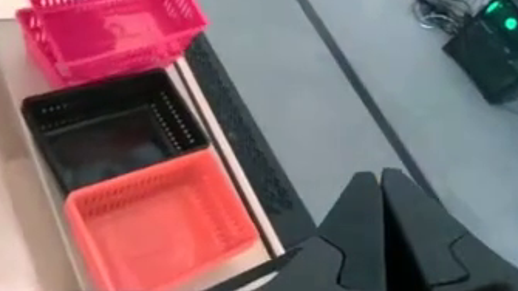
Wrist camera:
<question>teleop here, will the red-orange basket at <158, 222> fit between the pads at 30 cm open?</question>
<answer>yes</answer>
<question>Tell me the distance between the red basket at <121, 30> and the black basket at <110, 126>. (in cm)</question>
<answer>13 cm</answer>
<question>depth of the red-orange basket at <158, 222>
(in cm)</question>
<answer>53 cm</answer>
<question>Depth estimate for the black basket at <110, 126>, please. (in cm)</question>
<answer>57 cm</answer>
